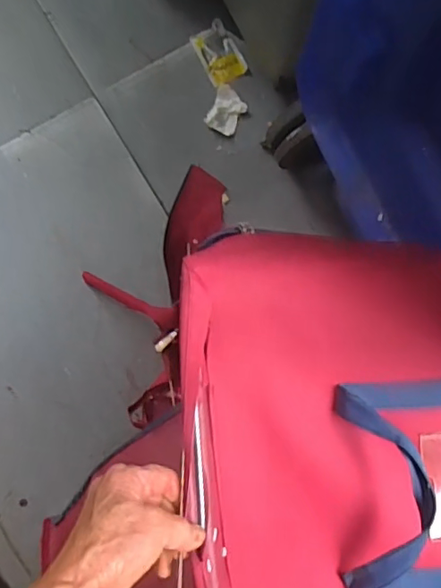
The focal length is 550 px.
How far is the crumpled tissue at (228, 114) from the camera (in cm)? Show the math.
Edge pixels: (231, 87), (209, 127)
Physical span ~ 8.9 cm
Span in pixels = sqrt((231 - 209)**2 + (127 - 87)**2) = 46 px
Depth = focal length * physical span / span in pixels = 550 * 8.9 / 46 = 106.4 cm
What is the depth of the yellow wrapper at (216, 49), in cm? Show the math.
Edge pixels: (215, 19), (244, 75)
Physical span ~ 12.2 cm
Span in pixels = sqrt((244 - 215)**2 + (75 - 19)**2) = 63 px
Depth = focal length * physical span / span in pixels = 550 * 12.2 / 63 = 106.5 cm
